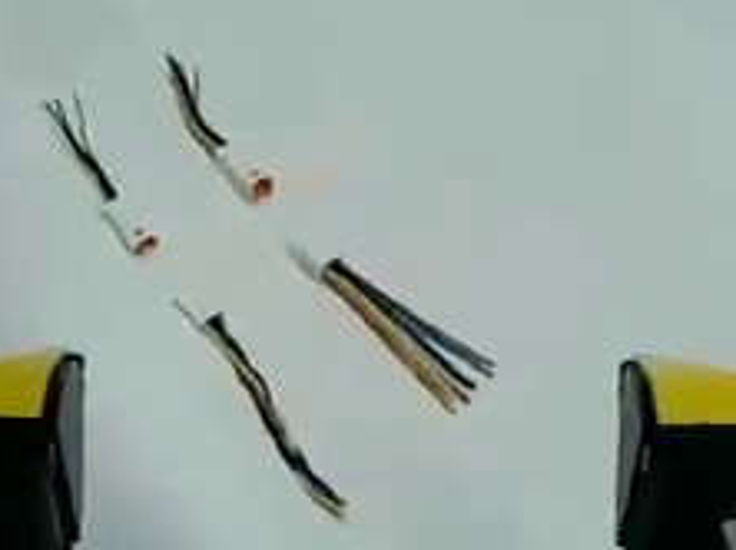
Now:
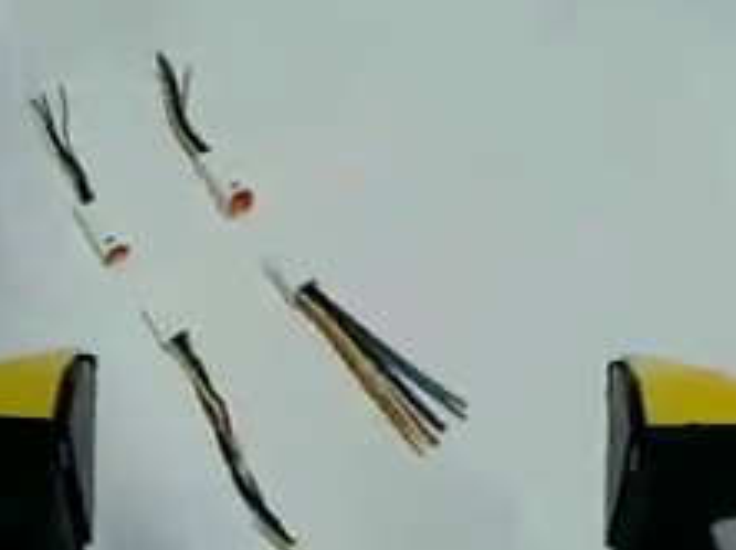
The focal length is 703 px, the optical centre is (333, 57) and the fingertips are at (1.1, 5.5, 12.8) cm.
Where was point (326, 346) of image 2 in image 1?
[355, 318]
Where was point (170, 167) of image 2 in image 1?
[189, 161]
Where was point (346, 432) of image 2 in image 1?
[382, 396]
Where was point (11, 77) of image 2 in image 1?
[16, 85]
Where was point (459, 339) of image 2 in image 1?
[475, 308]
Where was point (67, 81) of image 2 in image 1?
[81, 87]
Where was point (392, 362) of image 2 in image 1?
[420, 329]
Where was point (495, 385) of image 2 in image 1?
[516, 350]
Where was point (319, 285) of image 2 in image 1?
[345, 263]
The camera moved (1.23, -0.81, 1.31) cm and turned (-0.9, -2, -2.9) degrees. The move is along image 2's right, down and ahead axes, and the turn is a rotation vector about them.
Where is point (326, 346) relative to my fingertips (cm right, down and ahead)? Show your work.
Same point in image 1: (355, 318)
Lens distortion: large, but it mostly cancels out here
Corrected for the turn = (355, 318) rotated by (0.9, 2, 2.9) degrees = (366, 307)
Shift in x = 366 - 326 = 40 px
Pixels from centre = 366 - 333 = 33 px
Depth = (focal length * move right - pixels from centre * move ahead) / shift = (703 * 1.23 - 33 * 1.31) / 40 = (864.69 - 43.23) / 40 = 821.46 / 40 = 20.5 cm
Right of the camera ≈ -0.2 cm
Down from the camera ≈ 9.0 cm
From the fingertips = (right, down, depth) - fingertips = (-0.2, 9.0, 20.5) - (1.1, 5.5, 12.8) = (-1.3, 3.5, 7.7) cm
Between the fingers? no
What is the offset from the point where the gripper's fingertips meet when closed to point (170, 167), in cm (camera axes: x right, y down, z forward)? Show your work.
Same point in image 1: (189, 161)
Lens distortion: small
Corrected for the turn = (189, 161) rotated by (0.9, 2, 2.9) degrees = (210, 142)
Shift in x = 210 - 170 = 40 px
Pixels from centre = 210 - 333 = -123 px
Depth = (focal length * move right - pixels from centre * move ahead) / shift = (703 * 1.23 - (-123) * 1.31) / 40 = (864.69 - (-161.13)) / 40 = 1025.82 / 40 = 25.6 cm
Right of the camera ≈ -6.2 cm
Down from the camera ≈ 4.2 cm
From the fingertips = (right, down, depth) - fingertips = (-6.2, 4.2, 25.6) - (1.1, 5.5, 12.8) = (-7.3, -1.3, 12.8) cm
Between the fingers? no
